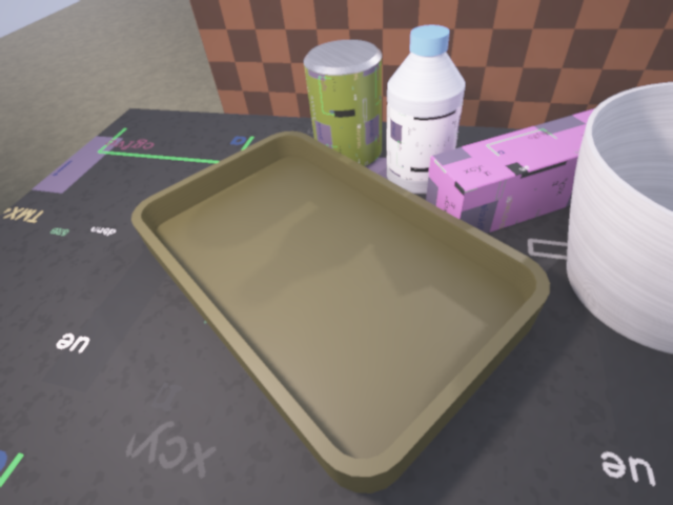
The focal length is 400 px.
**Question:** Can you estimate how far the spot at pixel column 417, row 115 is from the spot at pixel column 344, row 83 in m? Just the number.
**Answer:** 0.075

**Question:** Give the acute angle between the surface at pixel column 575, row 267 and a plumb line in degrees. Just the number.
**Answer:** 15

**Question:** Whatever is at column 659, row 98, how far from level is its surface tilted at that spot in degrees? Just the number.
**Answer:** 84

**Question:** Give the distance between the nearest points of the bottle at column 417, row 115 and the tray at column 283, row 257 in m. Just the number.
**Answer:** 0.030

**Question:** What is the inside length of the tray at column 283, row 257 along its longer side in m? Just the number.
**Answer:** 0.294

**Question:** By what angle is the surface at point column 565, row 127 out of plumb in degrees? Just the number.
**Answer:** 90

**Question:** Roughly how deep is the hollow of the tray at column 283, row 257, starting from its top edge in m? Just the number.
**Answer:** 0.027

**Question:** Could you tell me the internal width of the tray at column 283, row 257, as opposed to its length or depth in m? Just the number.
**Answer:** 0.177

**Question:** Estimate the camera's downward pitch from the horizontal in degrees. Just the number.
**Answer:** 47

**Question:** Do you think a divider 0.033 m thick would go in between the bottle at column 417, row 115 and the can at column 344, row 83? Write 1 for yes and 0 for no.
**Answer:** 0

